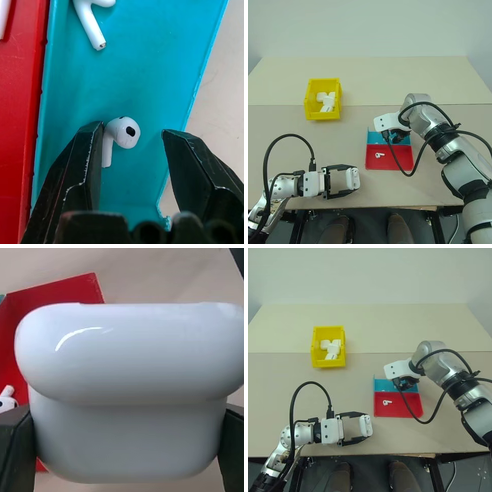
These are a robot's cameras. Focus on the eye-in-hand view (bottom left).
* **the white case at x=136, y=389 breadth (cm):** 4.6
